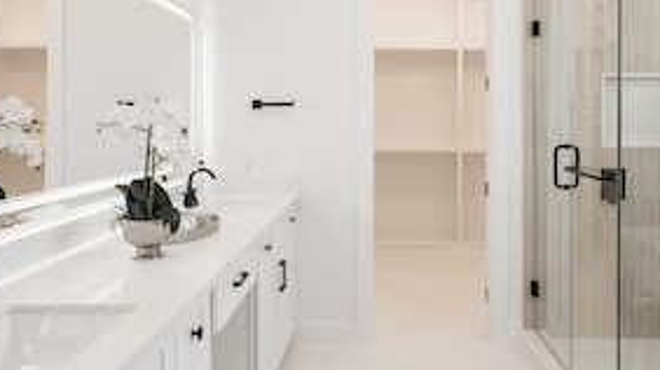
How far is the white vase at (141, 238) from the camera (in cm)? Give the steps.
Edge pixels: (119, 234), (171, 234)
Real size ~ 15.5 cm
Apparent size = 171 - 119 = 52 px
Focal length ~ 640 px
Depth = focal length * real size / apparent size = 640 * 15.5 / 52 = 190.8 cm
